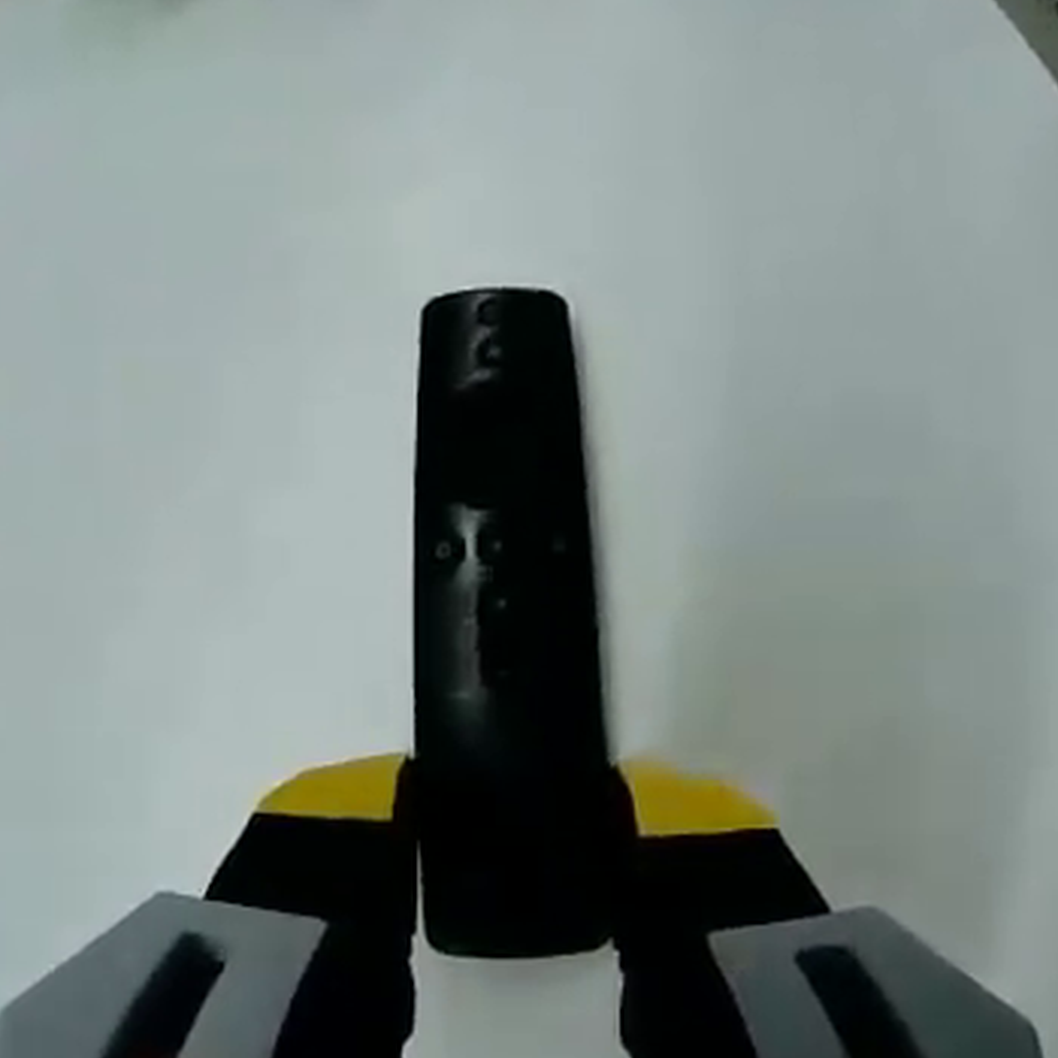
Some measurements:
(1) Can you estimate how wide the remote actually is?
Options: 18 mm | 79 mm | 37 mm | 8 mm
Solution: 37 mm
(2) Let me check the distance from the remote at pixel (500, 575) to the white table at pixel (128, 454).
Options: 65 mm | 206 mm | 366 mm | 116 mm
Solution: 116 mm
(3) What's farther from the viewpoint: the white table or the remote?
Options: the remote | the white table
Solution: the white table
